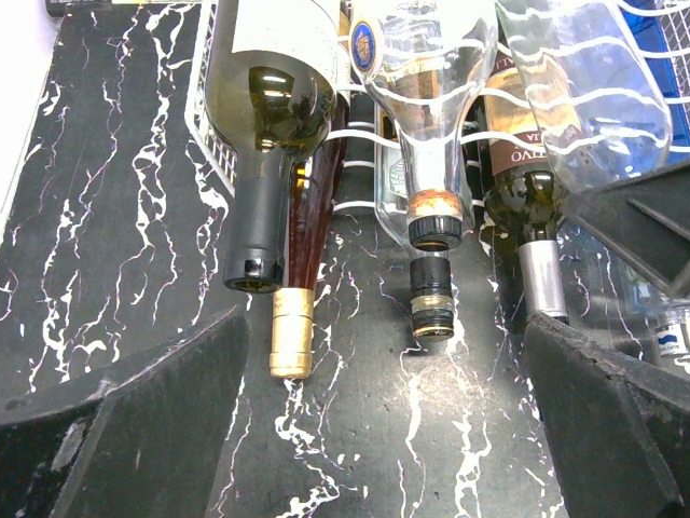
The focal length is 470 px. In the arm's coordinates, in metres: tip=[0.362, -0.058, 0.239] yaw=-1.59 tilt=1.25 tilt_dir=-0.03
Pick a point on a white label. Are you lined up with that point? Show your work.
White label: pixel (290, 29)
Where the gripper would land if lowered straight down: (379, 392)
Offset right in the picture ≈ -0.049 m
Offset up in the picture ≈ 0.169 m
Picture right, in the arm's axes = (cos(yaw), sin(yaw)) = (cos(-1.59), sin(-1.59)) = (-0.019, -1.000)
Picture up, in the arm's axes = (-sin(yaw), cos(yaw)) = (1.000, -0.019)
Move = offset right × picture right + offset up × picture up = -0.049 × (-0.019, -1.000) + 0.169 × (1.000, -0.019) = (0.170, 0.046) m
Goal = tip + move = (0.362, -0.058) + (0.170, 0.046) = (0.532, -0.012) m
Distance to move = √(0.170² + 0.046²) = 0.176 m
Lined up (within 0.02 m)? 0.176 ≥ 0.02, so no
